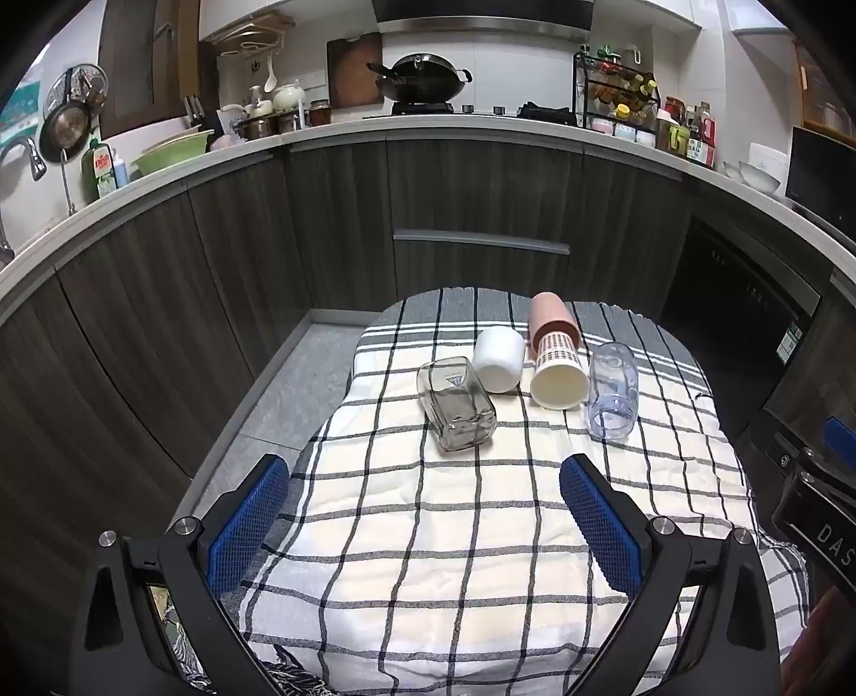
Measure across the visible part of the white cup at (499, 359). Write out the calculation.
Actual size ≈ 6.4 cm
Edge pixels: (472, 355), (523, 363)
Size in pixels = sqrt((523 - 472)^2 + (363 - 355)^2) = 52 px
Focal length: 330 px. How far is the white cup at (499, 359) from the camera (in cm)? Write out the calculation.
Distance = focal length * actual size / size in pixels = 330 * 6.4 / 52 = 40.6 cm
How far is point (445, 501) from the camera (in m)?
0.31
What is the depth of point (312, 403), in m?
1.06
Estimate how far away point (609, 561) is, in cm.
6.5
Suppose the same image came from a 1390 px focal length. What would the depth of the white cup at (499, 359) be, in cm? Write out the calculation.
Distance = focal length * actual size / size in pixels = 1390 * 6.4 / 52 = 171.1 cm
